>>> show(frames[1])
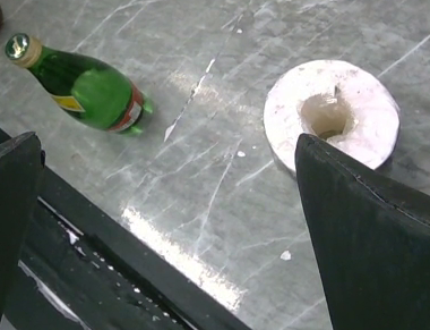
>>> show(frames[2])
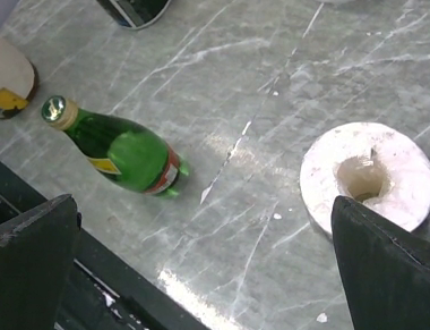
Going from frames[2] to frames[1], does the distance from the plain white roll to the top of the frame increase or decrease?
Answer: decrease
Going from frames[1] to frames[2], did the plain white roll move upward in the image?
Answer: no
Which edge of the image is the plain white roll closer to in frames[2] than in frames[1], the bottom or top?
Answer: bottom
